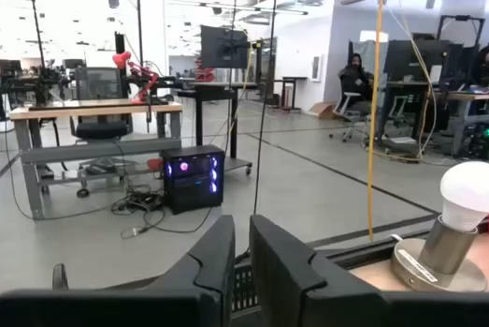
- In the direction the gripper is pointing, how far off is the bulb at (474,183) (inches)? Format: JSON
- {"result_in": 7.7}
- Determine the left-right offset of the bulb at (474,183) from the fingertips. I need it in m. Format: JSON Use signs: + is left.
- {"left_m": -0.264}
